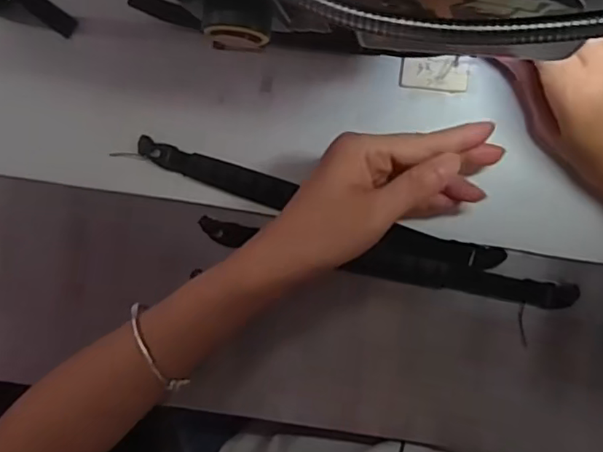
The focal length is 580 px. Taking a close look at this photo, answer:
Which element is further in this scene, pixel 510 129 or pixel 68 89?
pixel 68 89

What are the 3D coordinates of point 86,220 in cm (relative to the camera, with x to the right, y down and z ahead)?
(-14.9, -0.4, 41.3)

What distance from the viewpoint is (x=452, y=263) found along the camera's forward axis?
1.154ft

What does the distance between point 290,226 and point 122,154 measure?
0.472 ft

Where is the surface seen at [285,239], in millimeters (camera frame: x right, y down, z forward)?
(-8, 7, 302)

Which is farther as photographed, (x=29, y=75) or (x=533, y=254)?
(x=29, y=75)

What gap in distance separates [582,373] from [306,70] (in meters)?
0.25

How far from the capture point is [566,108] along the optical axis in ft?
0.93

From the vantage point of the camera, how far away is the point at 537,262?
1.122 ft

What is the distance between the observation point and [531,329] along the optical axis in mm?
347

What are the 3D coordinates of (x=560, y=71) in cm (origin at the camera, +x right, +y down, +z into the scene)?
(12.8, -7.7, 28.0)

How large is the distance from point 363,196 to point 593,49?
133 millimetres

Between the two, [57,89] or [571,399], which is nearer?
[571,399]

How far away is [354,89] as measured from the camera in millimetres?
358

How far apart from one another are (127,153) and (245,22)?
198 mm

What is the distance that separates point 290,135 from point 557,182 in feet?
0.54

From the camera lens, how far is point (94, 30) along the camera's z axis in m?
0.39

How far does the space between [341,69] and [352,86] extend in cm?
1.3

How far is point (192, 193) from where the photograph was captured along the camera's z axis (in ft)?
1.24

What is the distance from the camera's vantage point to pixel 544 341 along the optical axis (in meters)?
0.34

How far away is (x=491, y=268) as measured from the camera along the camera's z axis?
34.9 centimetres
